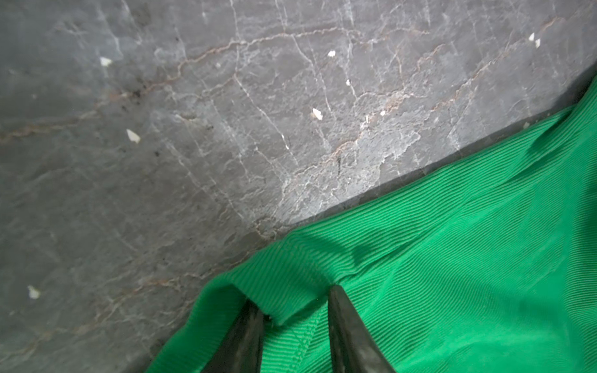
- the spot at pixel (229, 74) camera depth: 8.7 cm.
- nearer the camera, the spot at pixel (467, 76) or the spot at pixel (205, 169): The spot at pixel (205, 169).
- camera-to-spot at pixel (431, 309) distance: 12.3 cm.
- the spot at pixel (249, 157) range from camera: 9.2 cm.
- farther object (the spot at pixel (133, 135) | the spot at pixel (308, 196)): The spot at pixel (308, 196).
